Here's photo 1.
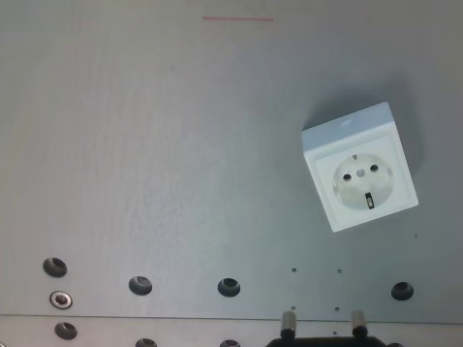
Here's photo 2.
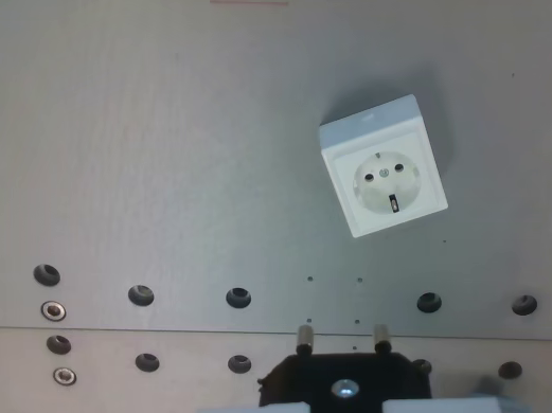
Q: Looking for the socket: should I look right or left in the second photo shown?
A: Right.
